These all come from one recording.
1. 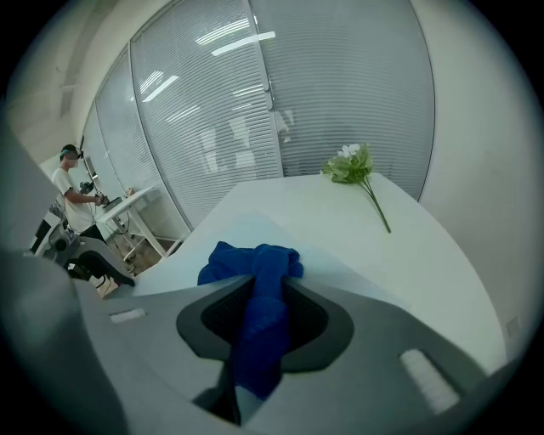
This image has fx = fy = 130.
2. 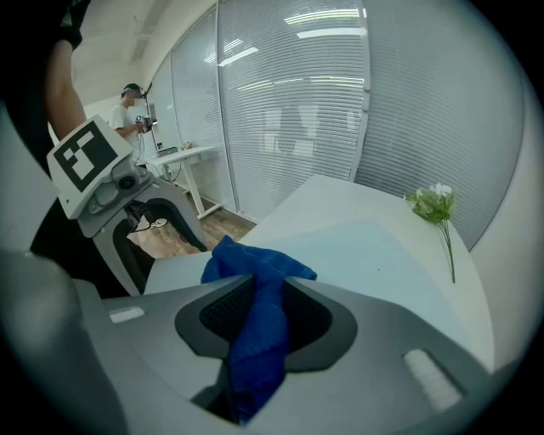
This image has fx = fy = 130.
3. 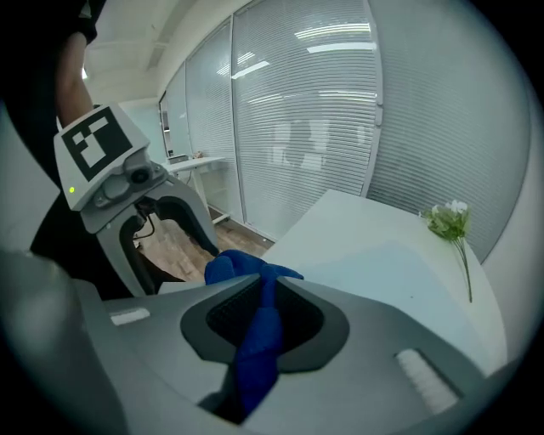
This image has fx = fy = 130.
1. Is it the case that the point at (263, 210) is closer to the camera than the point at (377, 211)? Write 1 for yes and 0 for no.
0
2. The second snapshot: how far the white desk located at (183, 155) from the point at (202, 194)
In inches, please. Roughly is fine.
39 in
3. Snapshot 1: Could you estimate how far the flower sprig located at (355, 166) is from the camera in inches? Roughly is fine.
12 in
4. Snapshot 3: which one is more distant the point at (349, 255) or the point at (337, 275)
the point at (349, 255)
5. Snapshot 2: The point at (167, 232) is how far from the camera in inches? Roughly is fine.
54 in
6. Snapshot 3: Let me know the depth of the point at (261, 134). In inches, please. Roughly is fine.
37 in
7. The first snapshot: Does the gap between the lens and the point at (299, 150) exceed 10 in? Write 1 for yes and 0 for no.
1
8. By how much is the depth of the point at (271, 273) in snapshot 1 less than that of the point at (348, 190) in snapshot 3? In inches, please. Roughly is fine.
24 in
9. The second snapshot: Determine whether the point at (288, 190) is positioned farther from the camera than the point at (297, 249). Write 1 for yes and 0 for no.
1
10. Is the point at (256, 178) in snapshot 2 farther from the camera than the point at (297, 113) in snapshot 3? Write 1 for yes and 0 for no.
1
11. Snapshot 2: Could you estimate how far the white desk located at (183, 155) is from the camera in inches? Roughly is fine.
41 in
